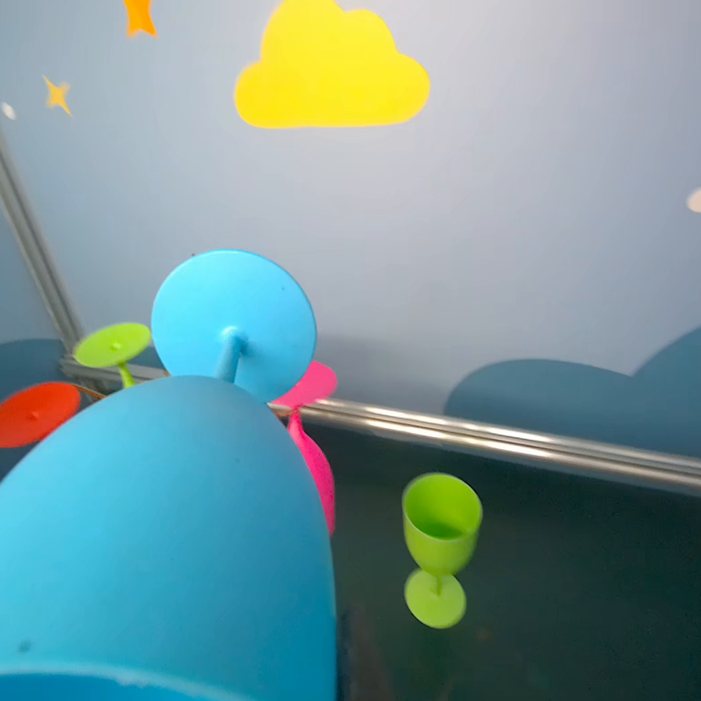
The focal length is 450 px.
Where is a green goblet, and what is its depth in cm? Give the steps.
Location: (440, 503)
Edges: (442, 473), (442, 627)
Span in pixels = 627 − 473 = 154 px
Real span ≈ 18.9 cm
Distance = focal length × real span / span in pixels = 450 × 18.9 / 154 = 55.2 cm
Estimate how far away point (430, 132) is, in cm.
55.3
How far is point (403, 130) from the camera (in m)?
0.56
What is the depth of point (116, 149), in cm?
71.1
